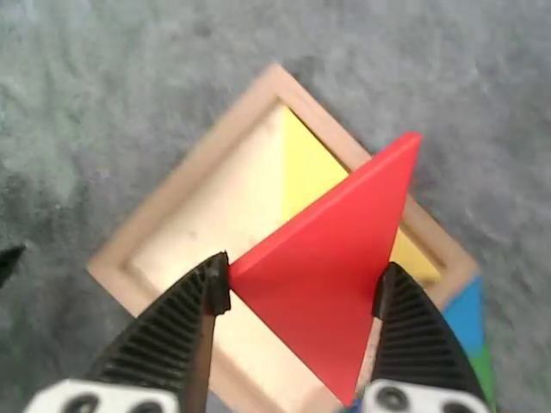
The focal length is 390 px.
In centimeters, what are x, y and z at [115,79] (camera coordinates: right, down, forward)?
(-7.0, -5.5, 17.8)

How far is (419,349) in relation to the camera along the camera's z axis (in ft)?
0.28

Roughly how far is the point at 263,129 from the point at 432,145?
7.5cm

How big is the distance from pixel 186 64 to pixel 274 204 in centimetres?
7.4

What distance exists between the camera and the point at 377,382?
0.07 m

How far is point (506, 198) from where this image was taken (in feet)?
0.57

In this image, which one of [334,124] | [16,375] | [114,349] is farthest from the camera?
[16,375]

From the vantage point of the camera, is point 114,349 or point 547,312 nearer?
point 114,349

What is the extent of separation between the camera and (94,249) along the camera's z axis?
0.18 metres

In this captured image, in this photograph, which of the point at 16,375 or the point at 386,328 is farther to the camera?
the point at 16,375

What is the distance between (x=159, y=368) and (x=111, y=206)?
11.9 cm

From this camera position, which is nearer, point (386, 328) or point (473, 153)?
point (386, 328)

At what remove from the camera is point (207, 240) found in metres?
0.17

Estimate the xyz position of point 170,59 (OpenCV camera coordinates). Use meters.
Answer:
(-0.045, -0.064, 0.176)

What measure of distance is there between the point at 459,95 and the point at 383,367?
0.14 m

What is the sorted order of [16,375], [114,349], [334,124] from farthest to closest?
[16,375]
[334,124]
[114,349]

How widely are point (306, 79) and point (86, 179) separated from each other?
0.363ft

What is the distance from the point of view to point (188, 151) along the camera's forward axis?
17.8 centimetres

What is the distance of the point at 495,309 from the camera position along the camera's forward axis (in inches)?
7.06

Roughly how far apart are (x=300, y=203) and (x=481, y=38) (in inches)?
4.19

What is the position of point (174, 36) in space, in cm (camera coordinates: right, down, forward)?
(-4.3, -7.4, 17.5)

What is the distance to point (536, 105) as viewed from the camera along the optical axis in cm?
17.1

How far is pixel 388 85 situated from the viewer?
0.17m
